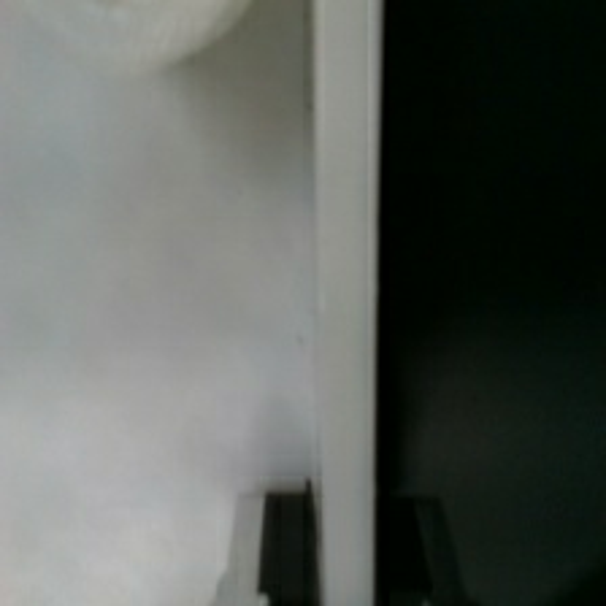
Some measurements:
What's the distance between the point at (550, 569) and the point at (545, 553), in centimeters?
0.3

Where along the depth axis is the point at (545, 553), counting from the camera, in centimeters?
10.5

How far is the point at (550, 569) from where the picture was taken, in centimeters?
10.6

